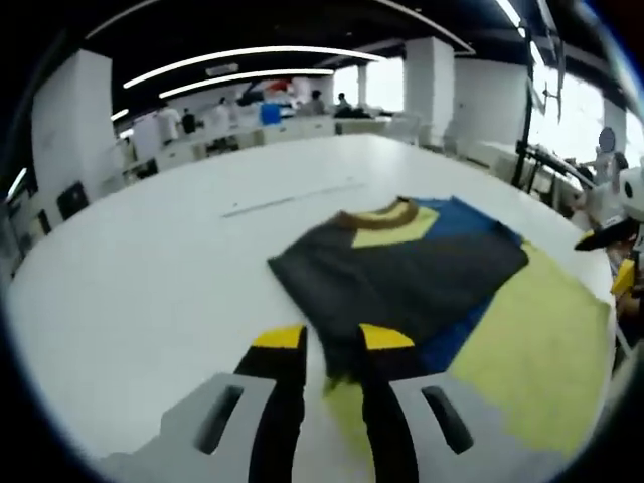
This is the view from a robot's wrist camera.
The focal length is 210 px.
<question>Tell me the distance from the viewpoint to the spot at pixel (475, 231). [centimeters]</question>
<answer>25.4 cm.</answer>
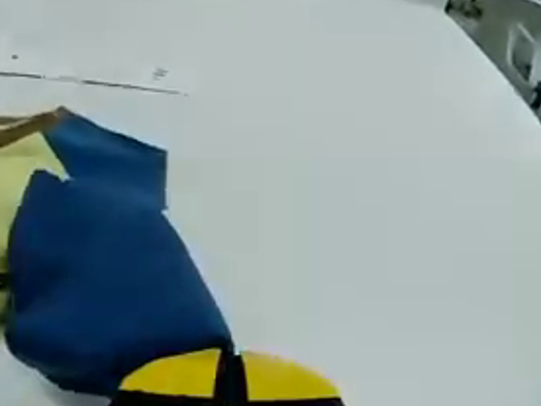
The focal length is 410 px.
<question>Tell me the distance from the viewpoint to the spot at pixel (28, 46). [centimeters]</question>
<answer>45.4 cm.</answer>
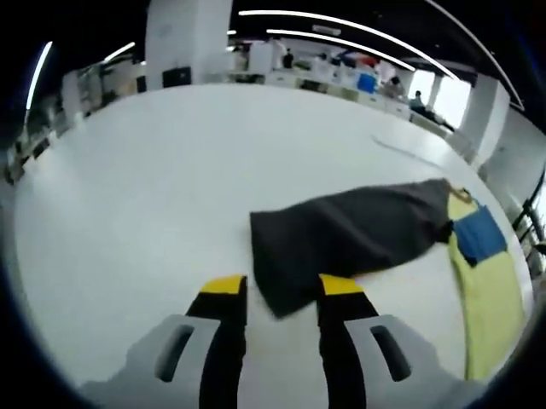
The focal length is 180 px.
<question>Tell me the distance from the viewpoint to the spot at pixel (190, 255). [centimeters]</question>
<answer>13.6 cm.</answer>
